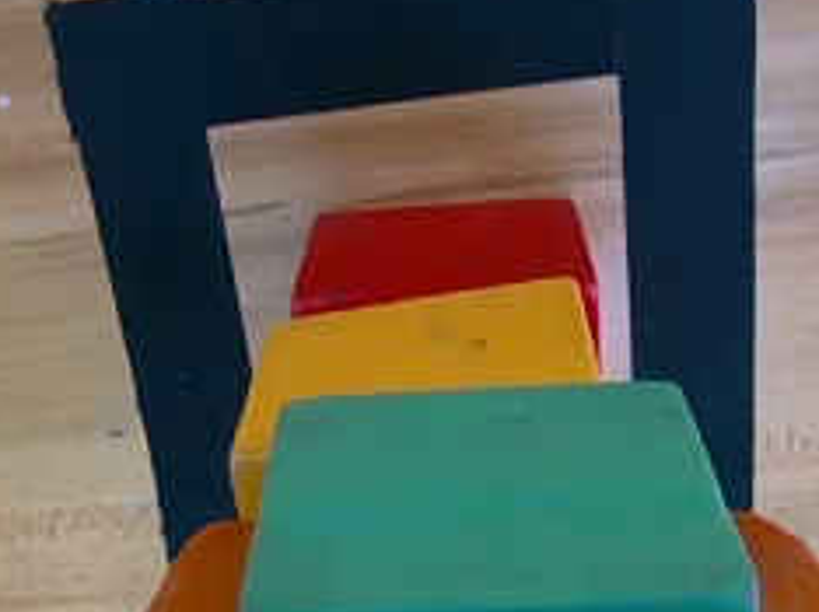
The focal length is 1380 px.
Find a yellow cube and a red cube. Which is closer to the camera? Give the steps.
Yellow cube: at (498, 337), depth ≈ 16.4 cm
Red cube: at (414, 250), depth ≈ 19.8 cm
Compare the depths: 16.4 < 19.8
Closer to the camera: yellow cube
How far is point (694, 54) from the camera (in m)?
0.202
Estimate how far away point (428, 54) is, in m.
0.203
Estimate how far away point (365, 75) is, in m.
0.204
